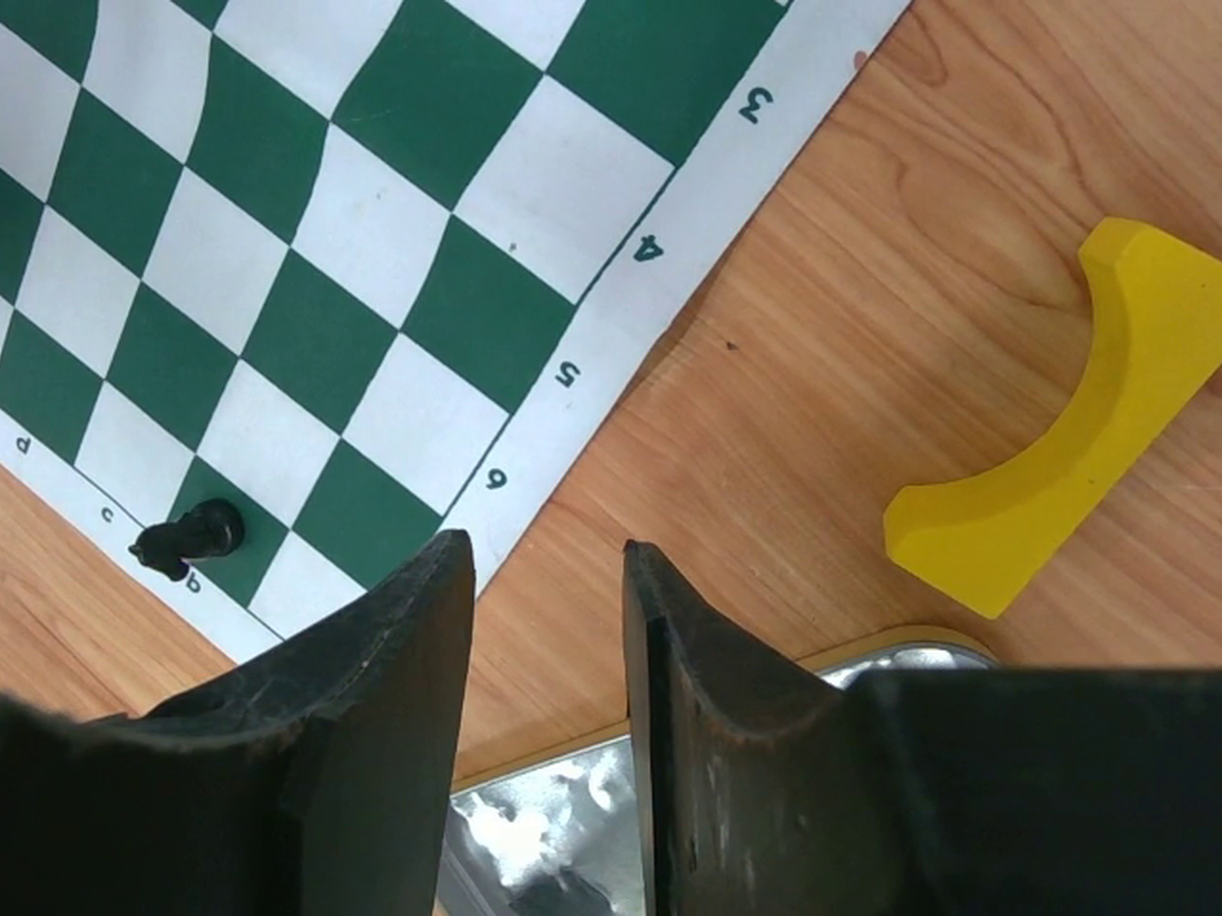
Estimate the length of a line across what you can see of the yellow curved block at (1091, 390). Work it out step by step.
Physical size ≈ 7.4 cm
Edges: (942, 589), (1197, 250)
Size in pixels = sqrt((1197 - 942)^2 + (589 - 250)^2) = 424 px
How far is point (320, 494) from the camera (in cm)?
23.6
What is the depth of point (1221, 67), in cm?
14.6
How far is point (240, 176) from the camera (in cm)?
21.2
